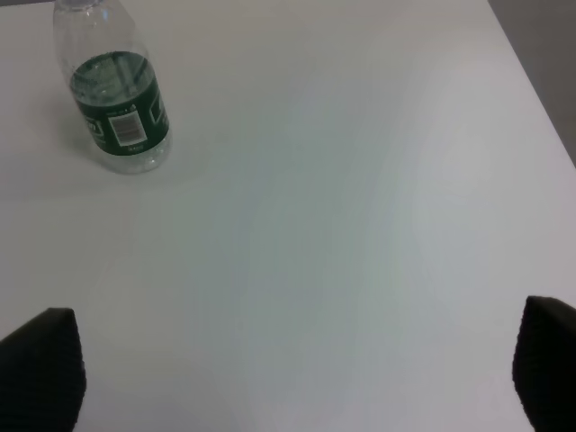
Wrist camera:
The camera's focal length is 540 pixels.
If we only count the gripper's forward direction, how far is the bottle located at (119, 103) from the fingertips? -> Approximately 11.0 inches.
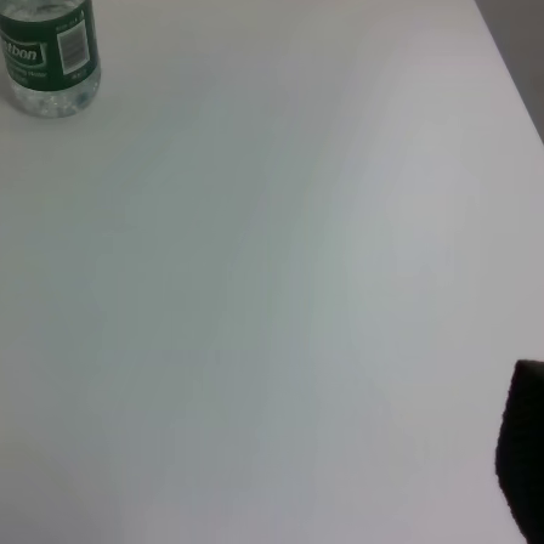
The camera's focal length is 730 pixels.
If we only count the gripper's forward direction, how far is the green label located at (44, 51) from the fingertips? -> Approximately 14.2 inches.
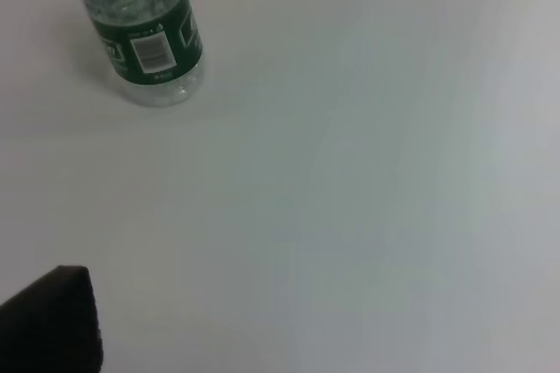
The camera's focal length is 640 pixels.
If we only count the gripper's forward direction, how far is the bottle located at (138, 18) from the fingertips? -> Approximately 10.9 inches.
